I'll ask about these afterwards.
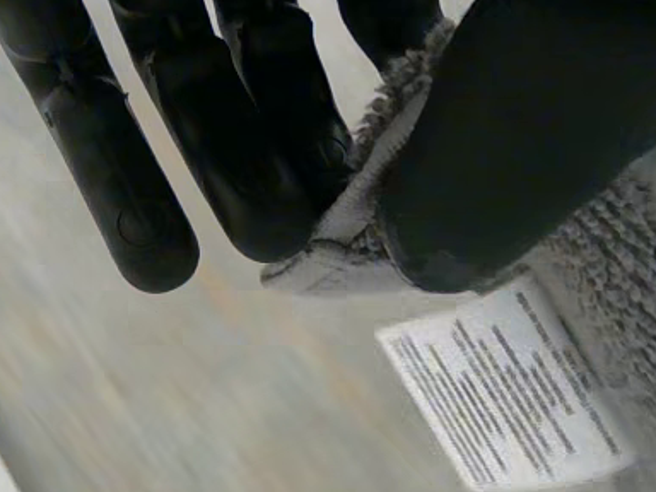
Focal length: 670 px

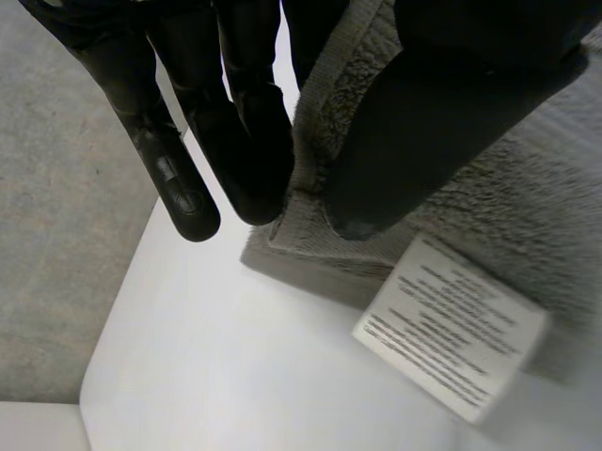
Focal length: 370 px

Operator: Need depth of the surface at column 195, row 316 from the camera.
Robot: 0.389 m
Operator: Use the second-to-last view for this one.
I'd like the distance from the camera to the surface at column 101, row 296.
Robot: 0.580 m
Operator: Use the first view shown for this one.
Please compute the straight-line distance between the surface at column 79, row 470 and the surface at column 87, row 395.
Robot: 0.061 m
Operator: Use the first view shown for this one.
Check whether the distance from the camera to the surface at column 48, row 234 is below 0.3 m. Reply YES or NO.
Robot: NO
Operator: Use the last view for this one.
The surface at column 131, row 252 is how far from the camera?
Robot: 0.611 m
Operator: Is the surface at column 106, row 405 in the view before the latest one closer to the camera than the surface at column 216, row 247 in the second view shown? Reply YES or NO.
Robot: NO
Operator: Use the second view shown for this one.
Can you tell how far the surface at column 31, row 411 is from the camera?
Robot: 0.518 m
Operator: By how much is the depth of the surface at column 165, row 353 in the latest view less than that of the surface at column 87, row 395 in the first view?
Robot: 0.155 m
